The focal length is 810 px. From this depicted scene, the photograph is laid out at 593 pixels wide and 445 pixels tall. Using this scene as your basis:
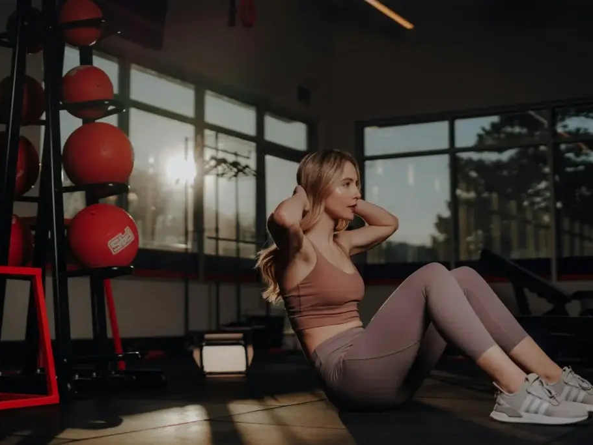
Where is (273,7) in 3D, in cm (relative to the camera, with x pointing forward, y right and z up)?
(890, -26, 237)

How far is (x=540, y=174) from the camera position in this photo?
883cm

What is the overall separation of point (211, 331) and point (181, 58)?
352 cm

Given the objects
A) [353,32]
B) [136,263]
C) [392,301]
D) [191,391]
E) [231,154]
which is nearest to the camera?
[392,301]

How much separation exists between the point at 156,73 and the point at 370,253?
3.61m

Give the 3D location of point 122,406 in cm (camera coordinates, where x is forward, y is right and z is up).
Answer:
(320, -69, -73)

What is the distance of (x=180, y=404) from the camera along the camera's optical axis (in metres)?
3.25

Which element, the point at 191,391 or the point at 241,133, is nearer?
the point at 191,391

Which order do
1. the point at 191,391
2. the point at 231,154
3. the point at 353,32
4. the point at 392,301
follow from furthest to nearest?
the point at 353,32
the point at 231,154
the point at 191,391
the point at 392,301

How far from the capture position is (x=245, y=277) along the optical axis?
8390 millimetres

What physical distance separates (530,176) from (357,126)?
220 cm

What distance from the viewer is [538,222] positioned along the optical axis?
8811 millimetres

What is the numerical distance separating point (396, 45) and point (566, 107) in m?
2.13

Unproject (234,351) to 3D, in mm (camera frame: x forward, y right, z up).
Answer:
(4708, -360, -750)

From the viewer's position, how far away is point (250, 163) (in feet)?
28.4

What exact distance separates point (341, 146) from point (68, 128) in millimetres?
4359

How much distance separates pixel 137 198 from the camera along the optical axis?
22.8 feet

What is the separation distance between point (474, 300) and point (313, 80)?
7577mm

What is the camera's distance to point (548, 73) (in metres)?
8.84

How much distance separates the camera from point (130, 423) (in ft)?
8.76

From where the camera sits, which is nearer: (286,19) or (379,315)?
(379,315)

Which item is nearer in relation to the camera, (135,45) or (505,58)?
(135,45)

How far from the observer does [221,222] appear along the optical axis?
811 centimetres
